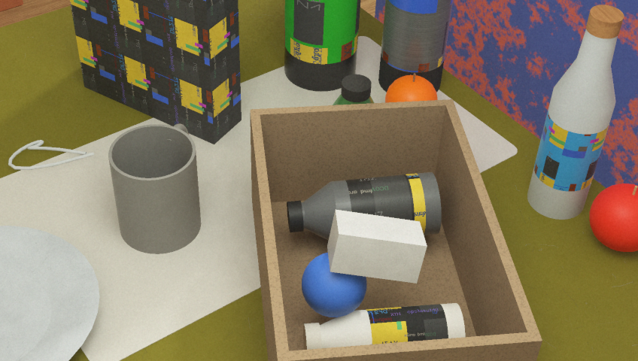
more distant of the spot at [208, 3] / the ball at [331, 289]: The spot at [208, 3]
the block at [376, 247] depth value: 773 millimetres
camera-to-spot at [113, 334] distance: 851 millimetres
depth to the spot at [470, 327]: 867 millimetres
measured depth of the mug at [156, 201]: 879 millimetres
farther from camera (the bottle at [387, 326] vs the spot at [168, 110]): The spot at [168, 110]
